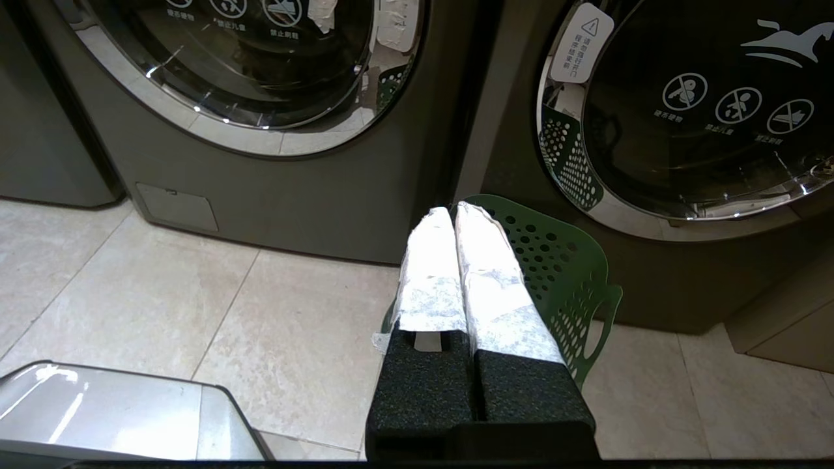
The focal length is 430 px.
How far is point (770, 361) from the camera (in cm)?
94.4
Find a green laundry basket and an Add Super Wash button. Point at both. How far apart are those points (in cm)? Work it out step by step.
Green laundry basket: pixel (560, 256), depth ≈ 75.6 cm
Add Super Wash button: pixel (589, 28), depth ≈ 51.5 cm
Difference in the image plane ≈ 29.3 cm
Depth difference = 75.6 − 51.5 = 24.1 cm
Distance = √(difference in the image plane² + depth difference²) = √(29.3² + 24.1²) = 37.9 cm
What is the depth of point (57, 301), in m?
0.848
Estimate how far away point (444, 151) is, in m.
0.738
